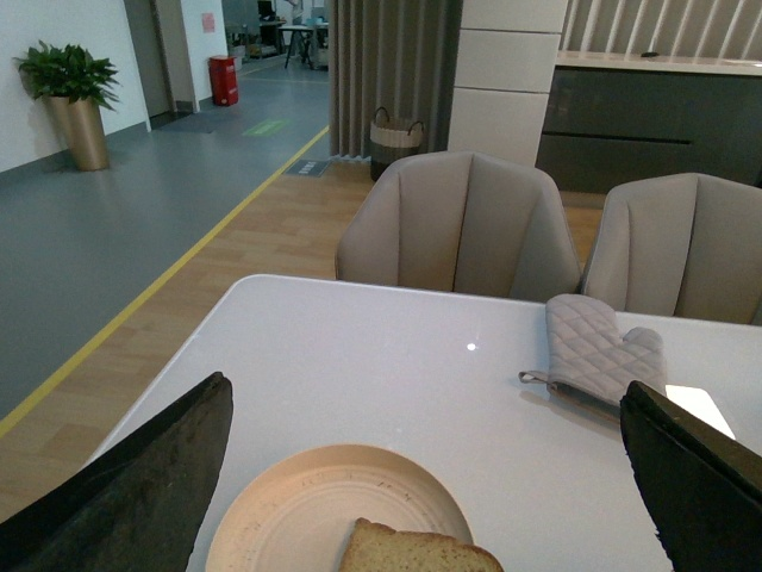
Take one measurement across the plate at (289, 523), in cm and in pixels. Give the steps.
Actual size ≈ 20.4 cm
Edge pixels: (217, 532), (442, 485)
Size in the image = sqrt((442 - 217)^2 + (532 - 485)^2) = 230 px
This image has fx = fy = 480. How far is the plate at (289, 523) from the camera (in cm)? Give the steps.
Depth = focal length * actual size / size in the image = 480 * 20.4 / 230 = 42.6 cm
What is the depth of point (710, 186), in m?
0.838
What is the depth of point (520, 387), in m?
0.606
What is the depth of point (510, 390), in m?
0.602
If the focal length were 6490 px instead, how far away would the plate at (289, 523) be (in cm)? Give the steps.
Depth = focal length * actual size / size in the image = 6490 * 20.4 / 230 = 575.6 cm
